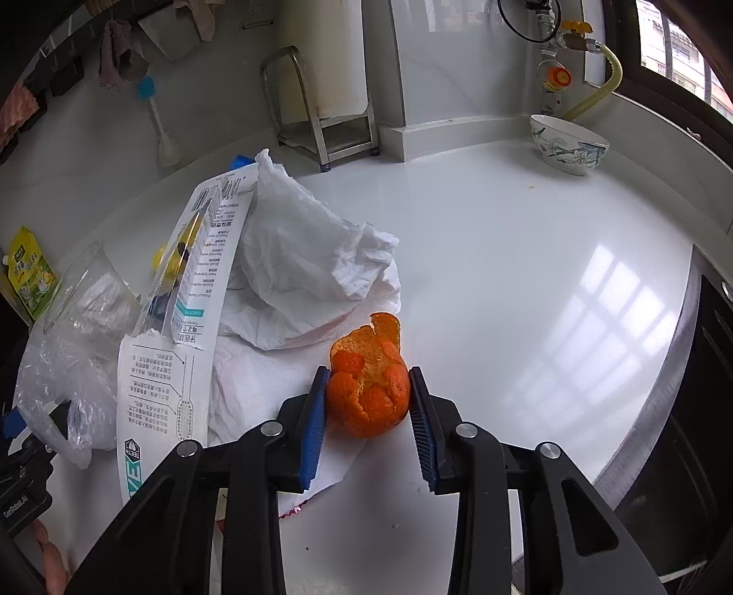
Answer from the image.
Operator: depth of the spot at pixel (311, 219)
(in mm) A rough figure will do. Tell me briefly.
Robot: The depth is 107 mm.
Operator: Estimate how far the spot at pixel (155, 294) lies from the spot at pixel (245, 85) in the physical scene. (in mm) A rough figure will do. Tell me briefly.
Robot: I'd say 444 mm.
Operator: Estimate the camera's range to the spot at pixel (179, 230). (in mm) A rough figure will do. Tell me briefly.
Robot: Around 124 mm.
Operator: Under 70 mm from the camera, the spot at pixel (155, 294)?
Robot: No
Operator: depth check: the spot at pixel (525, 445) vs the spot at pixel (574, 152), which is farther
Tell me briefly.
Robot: The spot at pixel (574, 152) is the farther one.
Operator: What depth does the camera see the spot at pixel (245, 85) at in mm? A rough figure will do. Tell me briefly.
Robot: About 324 mm from the camera.
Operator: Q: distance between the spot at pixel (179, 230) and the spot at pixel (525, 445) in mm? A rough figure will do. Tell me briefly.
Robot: Estimated: 206 mm.
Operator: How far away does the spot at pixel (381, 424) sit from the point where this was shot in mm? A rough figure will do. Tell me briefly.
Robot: Depth: 94 mm.
